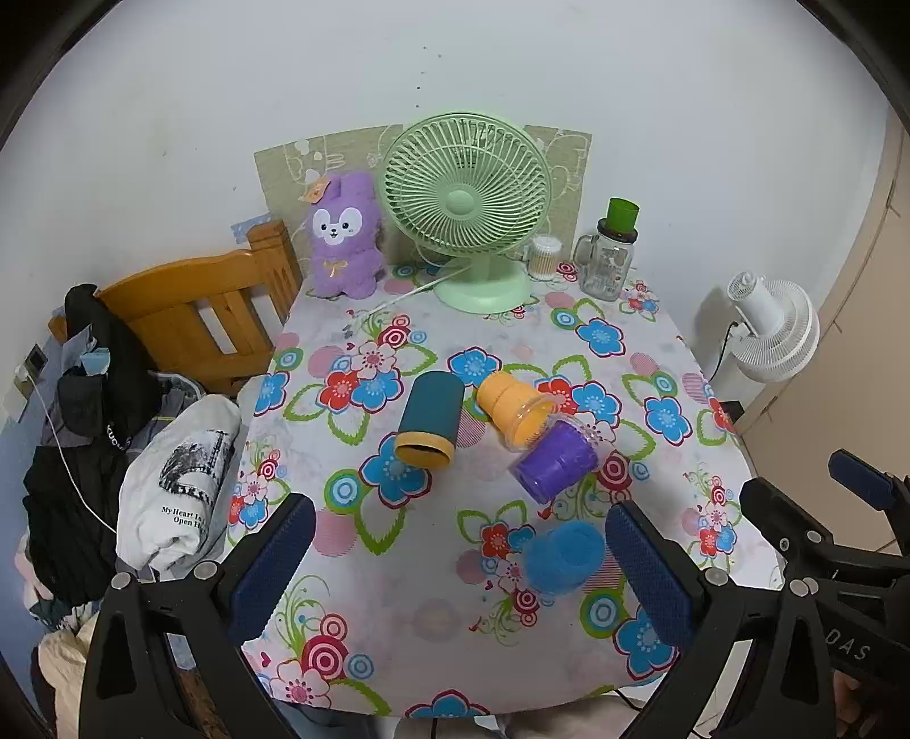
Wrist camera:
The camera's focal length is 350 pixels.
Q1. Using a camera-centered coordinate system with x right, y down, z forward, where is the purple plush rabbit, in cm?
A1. (-19.0, -26.3, 51.1)

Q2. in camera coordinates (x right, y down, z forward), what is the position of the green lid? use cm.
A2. (26.6, -29.2, 46.8)

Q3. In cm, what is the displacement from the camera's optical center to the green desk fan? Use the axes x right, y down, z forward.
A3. (0.9, -22.3, 37.9)

